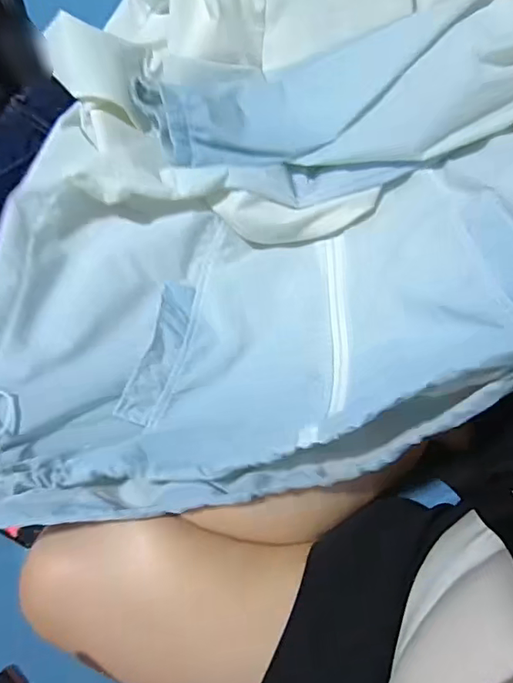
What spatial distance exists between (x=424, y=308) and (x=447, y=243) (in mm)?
57

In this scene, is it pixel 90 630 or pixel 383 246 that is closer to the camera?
pixel 90 630

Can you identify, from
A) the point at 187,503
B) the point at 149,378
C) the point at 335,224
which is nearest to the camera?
the point at 187,503

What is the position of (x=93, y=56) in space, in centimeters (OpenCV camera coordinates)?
(-13.0, -23.8, 45.9)

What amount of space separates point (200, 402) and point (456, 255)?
246 mm

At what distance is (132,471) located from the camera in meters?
0.354

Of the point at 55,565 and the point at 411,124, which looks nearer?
the point at 55,565

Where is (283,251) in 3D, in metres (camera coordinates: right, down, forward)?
(0.034, -0.090, 0.520)

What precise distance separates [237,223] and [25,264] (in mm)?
182

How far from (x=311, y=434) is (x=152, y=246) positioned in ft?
0.815

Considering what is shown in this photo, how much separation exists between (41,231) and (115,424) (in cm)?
17.2

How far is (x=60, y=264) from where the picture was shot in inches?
17.90

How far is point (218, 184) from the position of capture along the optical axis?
0.471 metres

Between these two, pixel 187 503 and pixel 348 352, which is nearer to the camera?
pixel 187 503

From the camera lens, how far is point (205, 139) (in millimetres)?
477

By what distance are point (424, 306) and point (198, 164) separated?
0.809 feet

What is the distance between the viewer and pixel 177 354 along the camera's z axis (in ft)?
1.483

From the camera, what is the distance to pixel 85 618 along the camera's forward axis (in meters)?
0.376

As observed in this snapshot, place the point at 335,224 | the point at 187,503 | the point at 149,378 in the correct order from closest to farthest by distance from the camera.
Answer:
the point at 187,503, the point at 149,378, the point at 335,224

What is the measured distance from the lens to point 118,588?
377mm

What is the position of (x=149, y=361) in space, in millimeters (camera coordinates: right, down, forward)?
(-84, 19, 440)

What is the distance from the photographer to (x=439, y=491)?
1.502ft

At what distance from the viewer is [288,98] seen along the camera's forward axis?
0.504m
